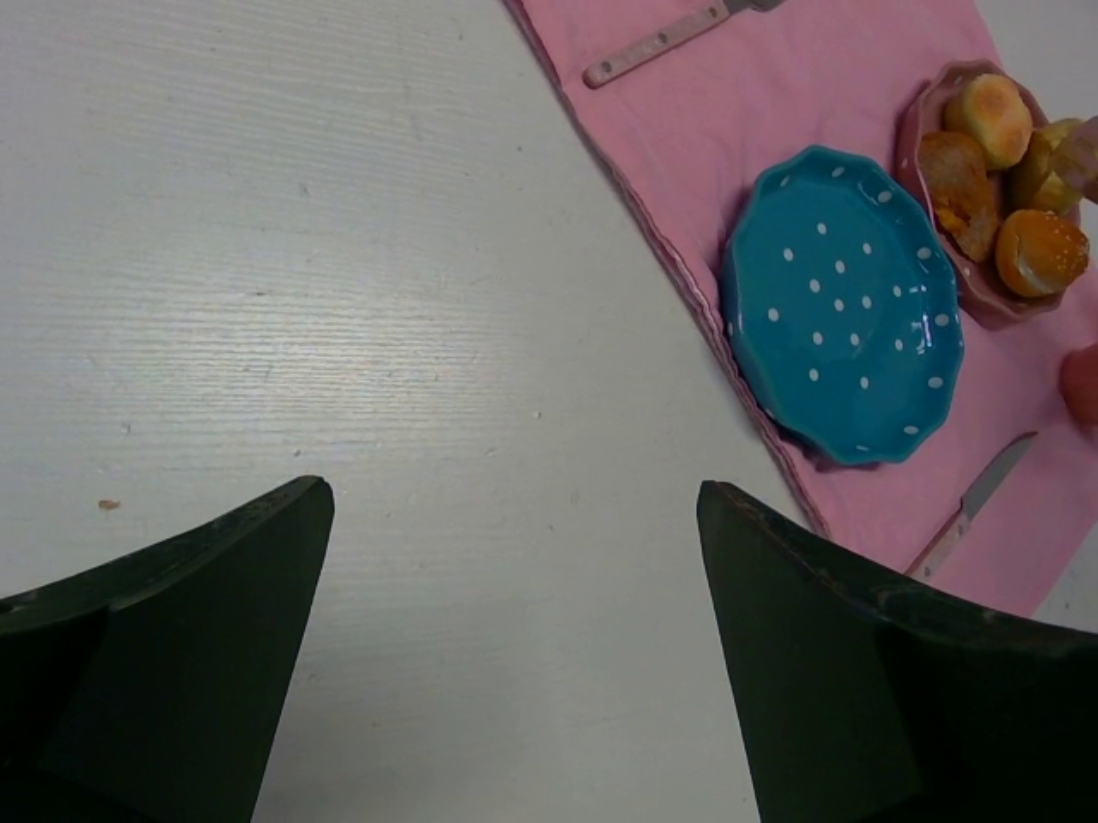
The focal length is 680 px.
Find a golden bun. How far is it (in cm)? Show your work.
Position in the image: (989, 110)
Opposite edges: (962, 89), (1025, 152)
Size in pixels = sqrt((1025 - 962)**2 + (152 - 89)**2) = 89 px
Real size ~ 6.3 cm
Depth = focal length * real size / size in pixels = 680 * 6.3 / 89 = 48.1 cm
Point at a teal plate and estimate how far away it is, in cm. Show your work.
Position in the image: (836, 278)
Opposite edges: (771, 168), (913, 452)
Size in pixels = sqrt((913 - 771)**2 + (452 - 168)**2) = 318 px
Real size ~ 19.3 cm
Depth = focal length * real size / size in pixels = 680 * 19.3 / 318 = 41.3 cm
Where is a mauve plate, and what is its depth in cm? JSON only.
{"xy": [989, 300], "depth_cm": 46.4}
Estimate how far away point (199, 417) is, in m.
0.271
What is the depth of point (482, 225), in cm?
33.4
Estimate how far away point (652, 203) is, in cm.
36.7
